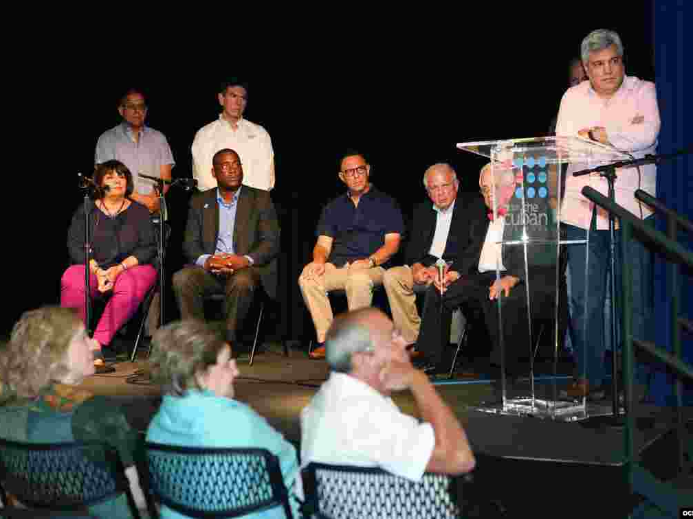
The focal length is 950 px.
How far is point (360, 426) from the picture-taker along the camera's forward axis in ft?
6.81

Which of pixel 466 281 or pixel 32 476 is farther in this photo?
pixel 466 281

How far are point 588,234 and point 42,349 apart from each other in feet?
8.09

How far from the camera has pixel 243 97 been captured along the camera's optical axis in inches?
254

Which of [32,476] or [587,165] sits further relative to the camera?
[587,165]

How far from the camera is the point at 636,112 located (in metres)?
4.16

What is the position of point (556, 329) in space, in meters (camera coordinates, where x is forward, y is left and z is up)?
(3.83, -0.84, -0.28)

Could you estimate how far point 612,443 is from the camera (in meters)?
3.24

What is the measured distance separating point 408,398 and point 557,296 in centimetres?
93

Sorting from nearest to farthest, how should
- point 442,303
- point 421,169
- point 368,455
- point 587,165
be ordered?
point 368,455
point 587,165
point 442,303
point 421,169

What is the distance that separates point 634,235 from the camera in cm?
349

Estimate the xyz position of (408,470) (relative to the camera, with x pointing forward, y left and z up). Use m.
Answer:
(1.97, -0.13, -0.44)

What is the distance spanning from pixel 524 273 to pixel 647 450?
2.86 feet

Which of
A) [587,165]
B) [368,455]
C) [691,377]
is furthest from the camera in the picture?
[587,165]

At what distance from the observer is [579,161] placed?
3861 millimetres

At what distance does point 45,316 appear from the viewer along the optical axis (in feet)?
8.01

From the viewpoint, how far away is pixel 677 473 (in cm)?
330

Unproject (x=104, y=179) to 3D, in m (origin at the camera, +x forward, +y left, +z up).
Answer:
(6.00, 1.52, 0.50)

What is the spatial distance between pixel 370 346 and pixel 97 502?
2.45ft

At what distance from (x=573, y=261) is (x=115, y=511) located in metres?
2.50

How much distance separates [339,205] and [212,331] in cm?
393

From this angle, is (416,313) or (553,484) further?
(416,313)

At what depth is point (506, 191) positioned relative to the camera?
3.85 metres
